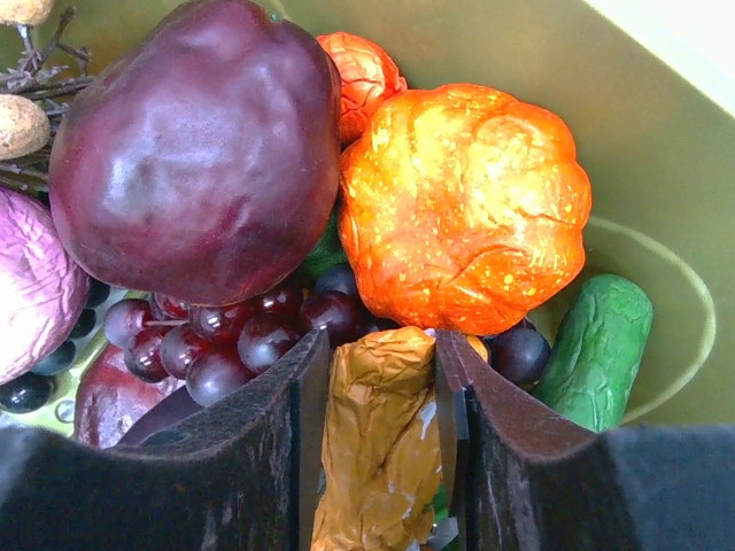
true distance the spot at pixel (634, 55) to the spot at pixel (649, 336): 10cm
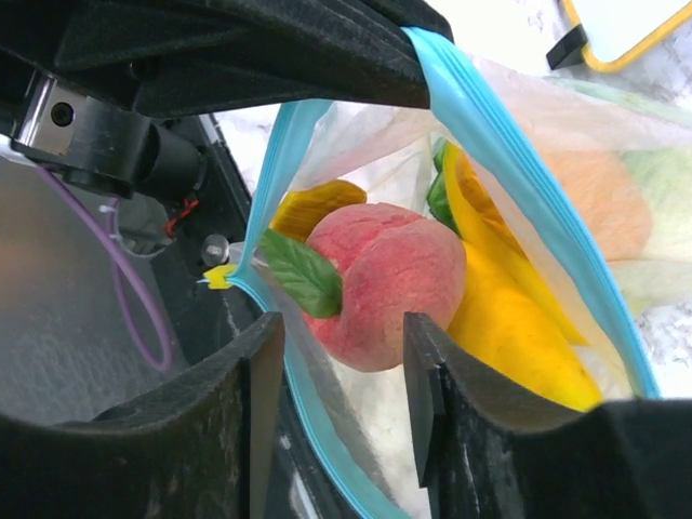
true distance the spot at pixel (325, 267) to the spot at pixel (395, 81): 10cm
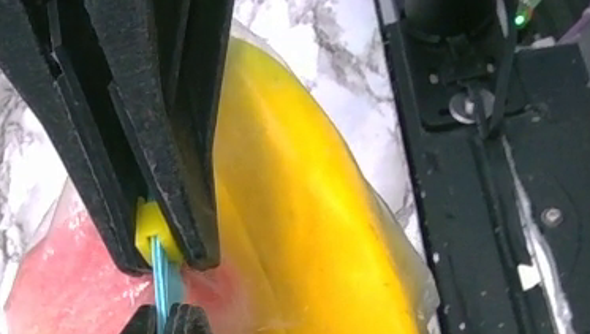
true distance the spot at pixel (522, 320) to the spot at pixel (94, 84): 35cm
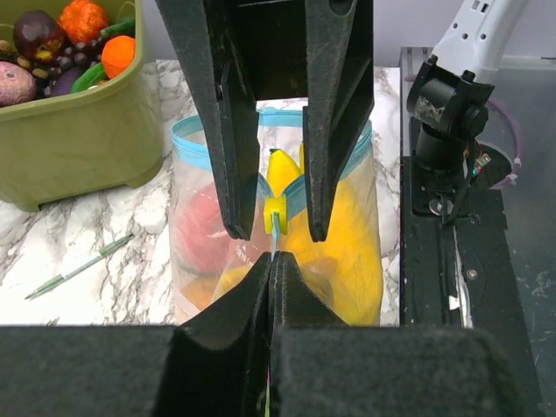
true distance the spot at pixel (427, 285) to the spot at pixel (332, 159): 32cm
